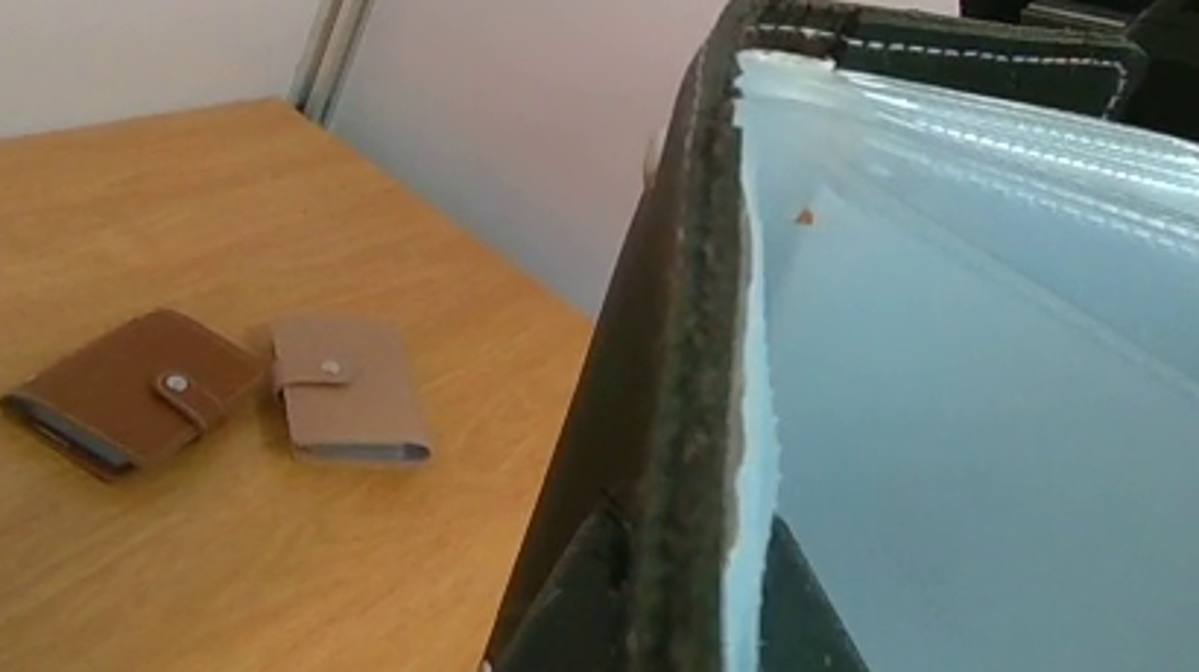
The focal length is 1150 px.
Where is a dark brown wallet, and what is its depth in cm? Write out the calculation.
Location: (147, 387)
Edge pixels: (56, 443), (227, 341)
Span in the image = √((227 - 56)² + (443 - 341)²) = 199 px
True span ≈ 10.2 cm
Distance = focal length · true span / span in the image = 1150 · 10.2 / 199 = 58.9 cm
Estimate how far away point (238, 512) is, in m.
0.547
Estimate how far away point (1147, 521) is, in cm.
10.8
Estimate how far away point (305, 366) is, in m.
0.629
